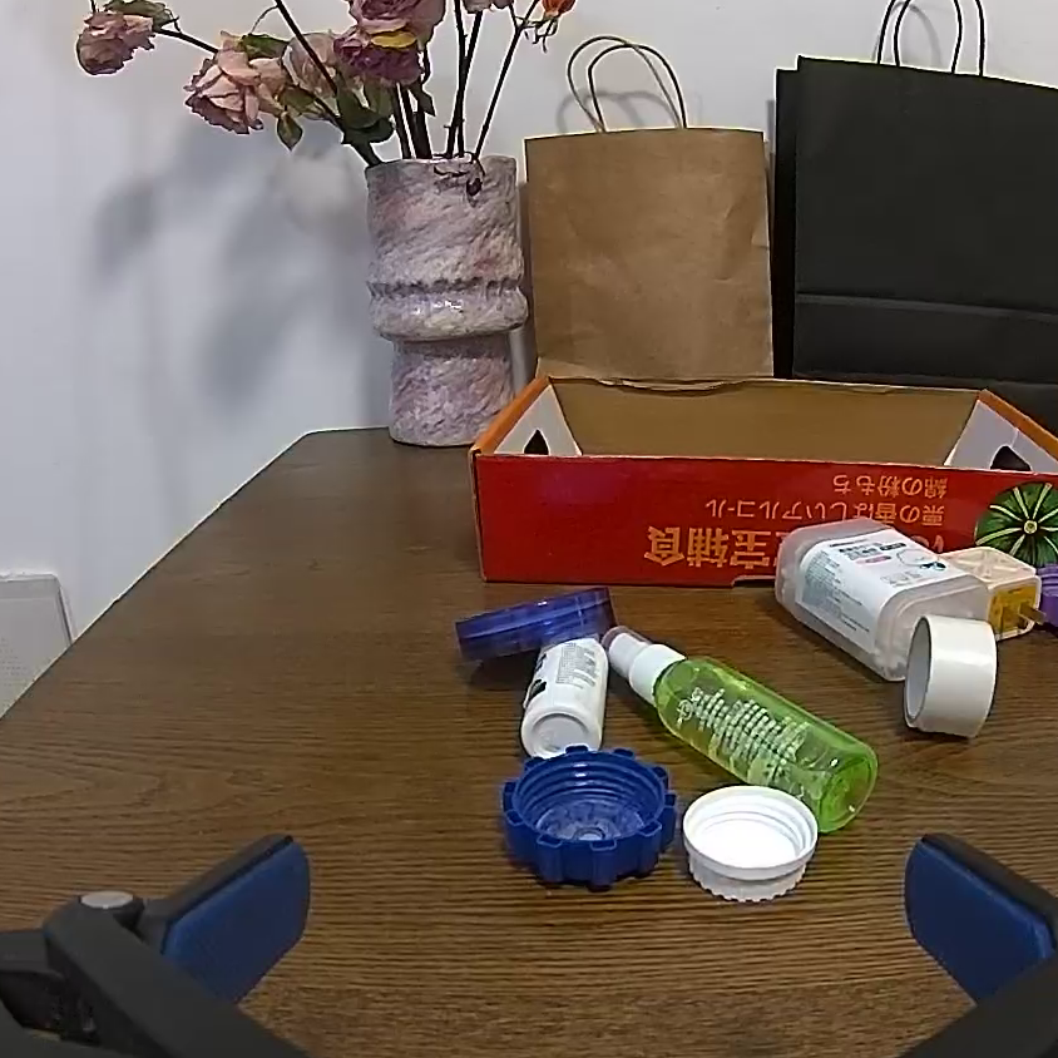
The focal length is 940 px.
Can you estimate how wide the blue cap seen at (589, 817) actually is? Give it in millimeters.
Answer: 52 mm
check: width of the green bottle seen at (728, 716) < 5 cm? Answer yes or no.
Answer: Yes
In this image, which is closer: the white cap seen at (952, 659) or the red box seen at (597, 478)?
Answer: The white cap
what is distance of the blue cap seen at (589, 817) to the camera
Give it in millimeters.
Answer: 286 mm
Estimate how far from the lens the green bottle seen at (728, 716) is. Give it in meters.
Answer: 0.314 m
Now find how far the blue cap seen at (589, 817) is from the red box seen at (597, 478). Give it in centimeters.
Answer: 21.6 cm
